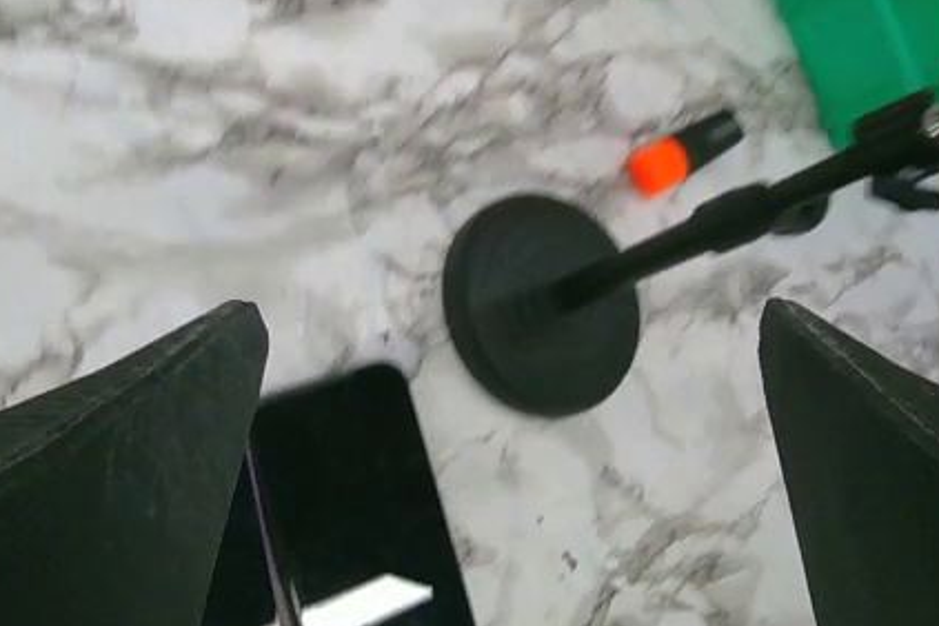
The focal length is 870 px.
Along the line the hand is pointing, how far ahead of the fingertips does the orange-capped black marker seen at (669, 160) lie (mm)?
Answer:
264 mm
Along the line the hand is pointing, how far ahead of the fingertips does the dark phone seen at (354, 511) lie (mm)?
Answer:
48 mm
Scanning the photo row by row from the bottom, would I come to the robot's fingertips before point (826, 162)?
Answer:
yes
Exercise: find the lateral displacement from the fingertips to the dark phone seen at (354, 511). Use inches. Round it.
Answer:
left 3 in
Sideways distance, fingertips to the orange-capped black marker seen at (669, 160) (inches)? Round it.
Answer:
right 3 in
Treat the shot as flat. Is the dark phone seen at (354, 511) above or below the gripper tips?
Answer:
below
